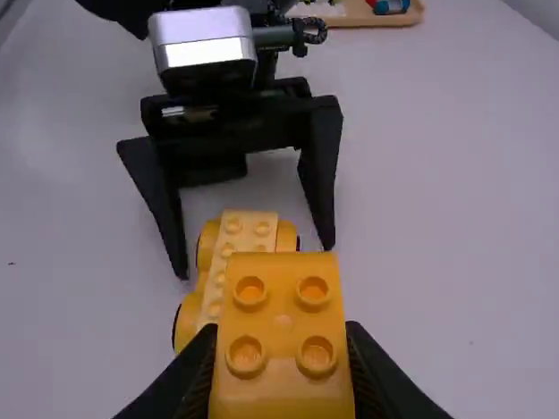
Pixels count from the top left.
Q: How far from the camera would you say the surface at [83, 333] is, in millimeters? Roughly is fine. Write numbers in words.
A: one hundred ninety-three millimetres
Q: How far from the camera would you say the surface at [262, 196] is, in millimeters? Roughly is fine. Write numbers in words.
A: two hundred sixty millimetres
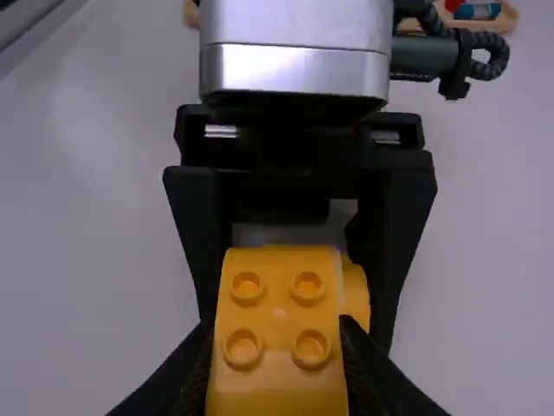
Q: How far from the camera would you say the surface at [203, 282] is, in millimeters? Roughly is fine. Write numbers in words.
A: one hundred twenty-two millimetres
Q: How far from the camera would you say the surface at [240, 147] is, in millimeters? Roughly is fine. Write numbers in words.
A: one hundred thirty-seven millimetres
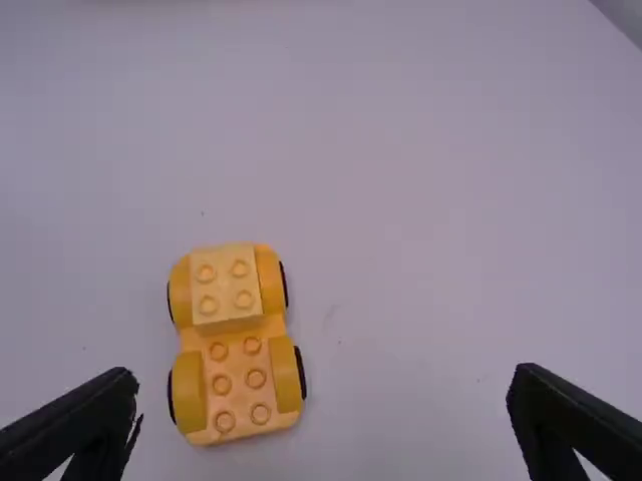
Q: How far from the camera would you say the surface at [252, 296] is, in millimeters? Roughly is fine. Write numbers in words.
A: one hundred eighty-two millimetres
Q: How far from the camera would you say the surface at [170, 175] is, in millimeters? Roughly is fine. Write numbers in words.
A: two hundred sixty-one millimetres
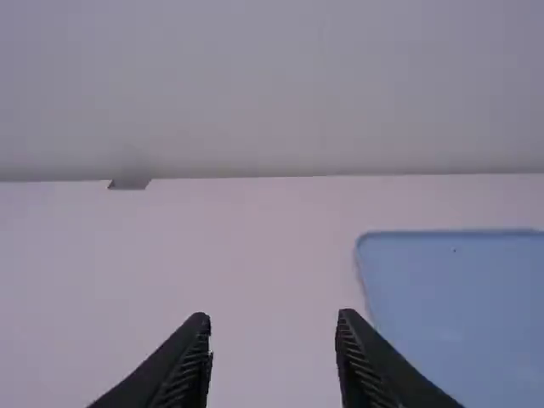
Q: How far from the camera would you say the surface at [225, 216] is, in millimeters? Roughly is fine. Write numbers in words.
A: four hundred ninety-three millimetres
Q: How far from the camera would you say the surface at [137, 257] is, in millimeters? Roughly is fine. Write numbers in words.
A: four hundred twenty-seven millimetres
